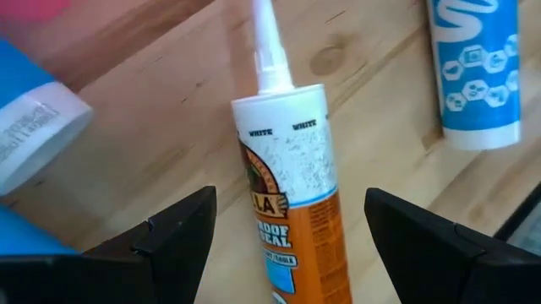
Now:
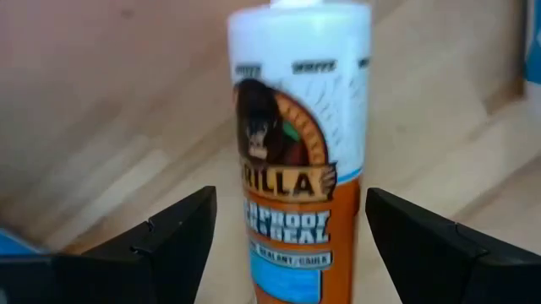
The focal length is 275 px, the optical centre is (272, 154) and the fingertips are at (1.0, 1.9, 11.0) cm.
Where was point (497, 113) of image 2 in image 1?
[430, 148]
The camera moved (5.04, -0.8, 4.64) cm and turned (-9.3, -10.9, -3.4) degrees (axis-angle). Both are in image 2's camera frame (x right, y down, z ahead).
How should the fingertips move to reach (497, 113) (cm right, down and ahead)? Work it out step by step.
In image 1: (430, 148)
Lens distortion: small
Corrected for the turn = (430, 148) rotated by (9.3, 10.9, 3.4) degrees = (514, 111)
Parallax in x = 514 − 497 = 17 px
Pixels from centre = 514 − 272 = 242 px
Depth = (focal length × move right − pixels from centre × move ahead) ÷ parallax = (275 × 5.04 − 242 × 4.64) ÷ 17 = (1386 − 1122.88) ÷ 17 = 263.12 ÷ 17 = 15.5 cm
Right of the camera ≈ 12.9 cm
Down from the camera ≈ -2.3 cm
Offset = (right, down, depth) − fingertips = (12.9, -2.3, 15.5) − (1.0, 1.9, 11.0) = (11.9, -4.2, 4.5) cm
Is that point where the fingertips would close? no
